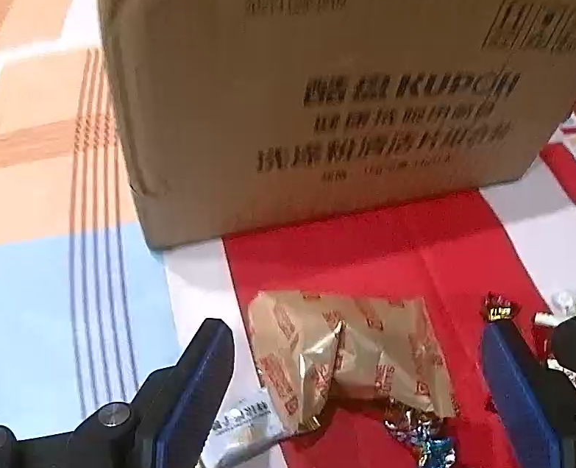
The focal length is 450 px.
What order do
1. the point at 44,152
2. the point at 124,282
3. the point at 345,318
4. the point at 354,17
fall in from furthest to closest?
the point at 44,152, the point at 124,282, the point at 345,318, the point at 354,17

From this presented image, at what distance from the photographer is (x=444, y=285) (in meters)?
0.221

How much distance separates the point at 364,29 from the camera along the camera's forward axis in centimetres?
13.7

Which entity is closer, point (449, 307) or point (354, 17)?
point (354, 17)

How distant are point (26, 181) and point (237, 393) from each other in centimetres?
17.2

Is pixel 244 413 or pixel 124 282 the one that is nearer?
pixel 244 413

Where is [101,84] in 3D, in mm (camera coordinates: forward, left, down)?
(287, 134, -101)

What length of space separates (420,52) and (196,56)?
0.266ft

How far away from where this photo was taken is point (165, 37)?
12.1 cm

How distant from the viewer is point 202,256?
21.9cm

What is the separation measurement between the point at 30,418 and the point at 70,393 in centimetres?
2.4

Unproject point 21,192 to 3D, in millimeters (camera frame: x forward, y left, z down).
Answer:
(230, 156, -21)

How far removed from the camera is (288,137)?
0.569 feet

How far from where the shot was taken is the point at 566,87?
193 mm

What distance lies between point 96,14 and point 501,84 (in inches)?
13.39

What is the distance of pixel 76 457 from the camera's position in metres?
0.069

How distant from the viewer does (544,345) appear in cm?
20.0
